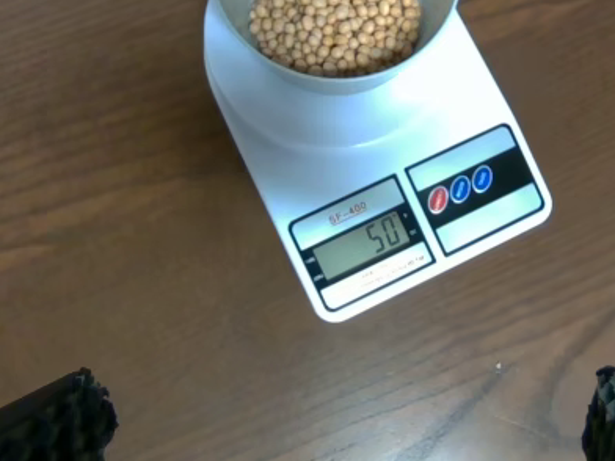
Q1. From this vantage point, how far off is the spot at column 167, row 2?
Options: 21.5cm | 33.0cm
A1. 33.0cm

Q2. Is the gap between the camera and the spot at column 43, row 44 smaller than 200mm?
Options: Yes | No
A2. No

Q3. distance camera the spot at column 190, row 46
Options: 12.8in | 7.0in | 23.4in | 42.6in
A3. 12.8in

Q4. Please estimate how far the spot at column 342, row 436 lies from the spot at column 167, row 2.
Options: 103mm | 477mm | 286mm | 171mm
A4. 286mm

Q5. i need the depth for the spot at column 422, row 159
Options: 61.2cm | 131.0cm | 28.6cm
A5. 28.6cm

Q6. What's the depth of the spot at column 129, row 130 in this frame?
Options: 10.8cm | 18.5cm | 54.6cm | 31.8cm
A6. 31.8cm

